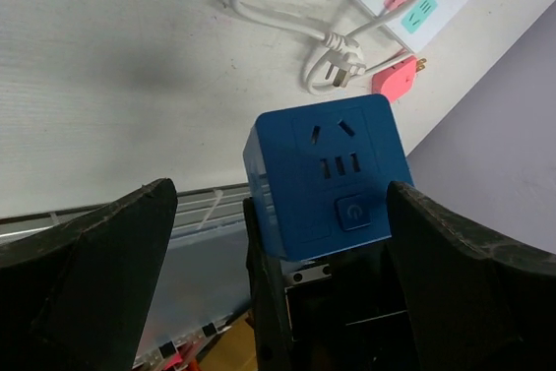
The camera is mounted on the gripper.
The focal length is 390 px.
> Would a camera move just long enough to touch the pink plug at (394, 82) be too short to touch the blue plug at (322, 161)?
No
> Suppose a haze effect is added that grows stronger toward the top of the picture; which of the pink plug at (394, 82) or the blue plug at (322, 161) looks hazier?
The pink plug
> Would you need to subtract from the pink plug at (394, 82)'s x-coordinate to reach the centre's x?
Yes
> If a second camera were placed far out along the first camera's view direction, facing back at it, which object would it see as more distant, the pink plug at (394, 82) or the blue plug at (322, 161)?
The blue plug
